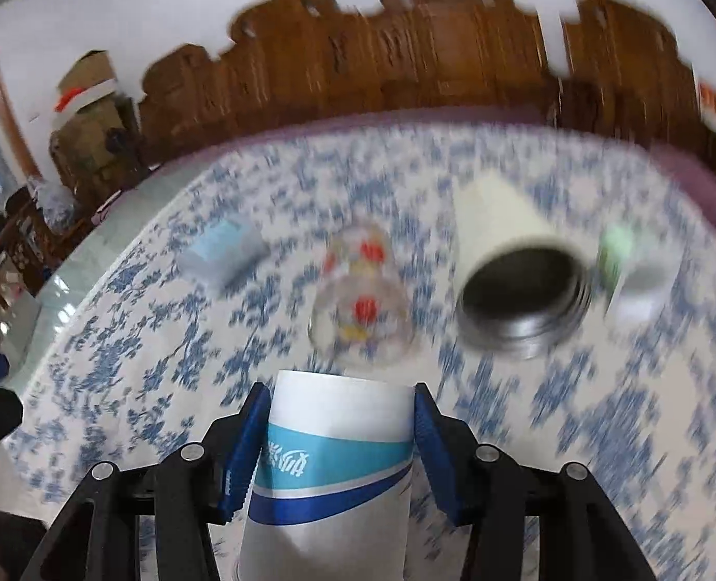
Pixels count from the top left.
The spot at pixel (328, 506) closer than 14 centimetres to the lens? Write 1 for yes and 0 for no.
1
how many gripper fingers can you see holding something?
two
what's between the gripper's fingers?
a white container with blue bands
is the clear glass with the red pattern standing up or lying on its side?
lying on its side
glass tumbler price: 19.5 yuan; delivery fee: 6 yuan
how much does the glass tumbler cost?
19.5 yuan
